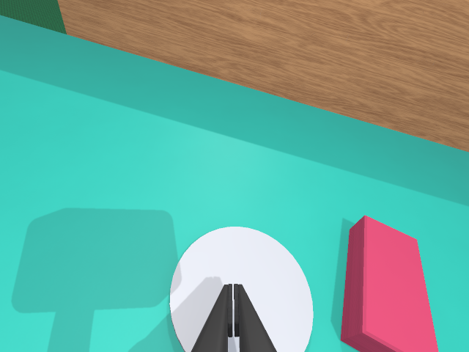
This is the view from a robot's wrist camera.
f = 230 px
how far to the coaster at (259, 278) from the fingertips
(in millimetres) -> ~41 millimeters.
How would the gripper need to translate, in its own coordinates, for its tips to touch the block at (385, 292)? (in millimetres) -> Right: 95 millimeters / down: 21 millimeters / forward: 16 millimeters.
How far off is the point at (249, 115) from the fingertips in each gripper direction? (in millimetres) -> Right: 24 millimeters / up: 61 millimeters / forward: 232 millimeters.
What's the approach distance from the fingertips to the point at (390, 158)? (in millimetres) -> ~205 millimeters.
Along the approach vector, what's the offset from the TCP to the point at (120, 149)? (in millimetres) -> ~122 millimeters.
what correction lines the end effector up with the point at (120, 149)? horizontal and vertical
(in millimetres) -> Left: 106 millimeters / up: 42 millimeters.
